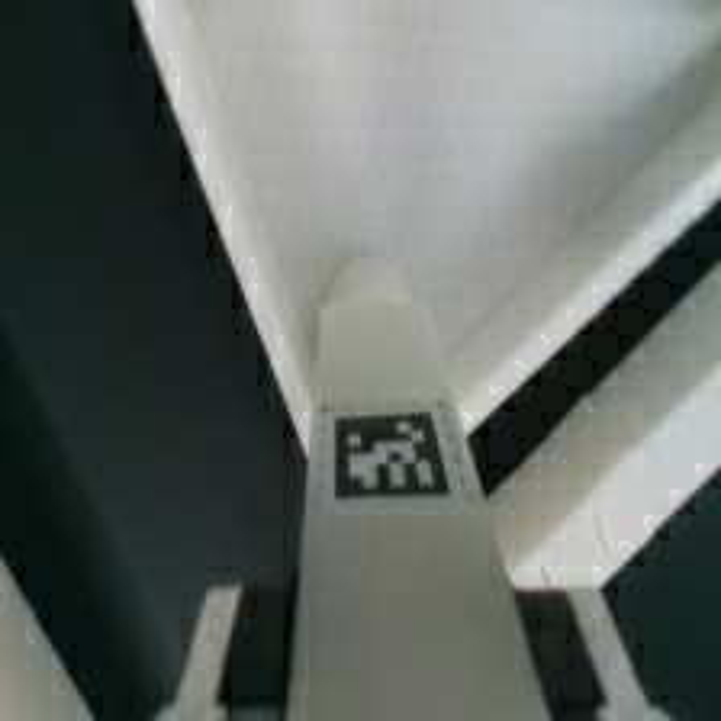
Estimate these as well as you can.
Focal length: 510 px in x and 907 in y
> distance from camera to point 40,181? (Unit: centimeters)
I'd say 16.6 cm.
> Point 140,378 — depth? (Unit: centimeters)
18.0 cm or so.
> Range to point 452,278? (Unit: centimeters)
18.1 cm from the camera.
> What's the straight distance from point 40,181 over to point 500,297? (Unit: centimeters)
Roughly 15.7 cm in a straight line.
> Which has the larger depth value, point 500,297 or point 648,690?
Point 648,690, I'd say.
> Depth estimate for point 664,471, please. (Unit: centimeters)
Point 664,471 sits about 17.0 cm away.
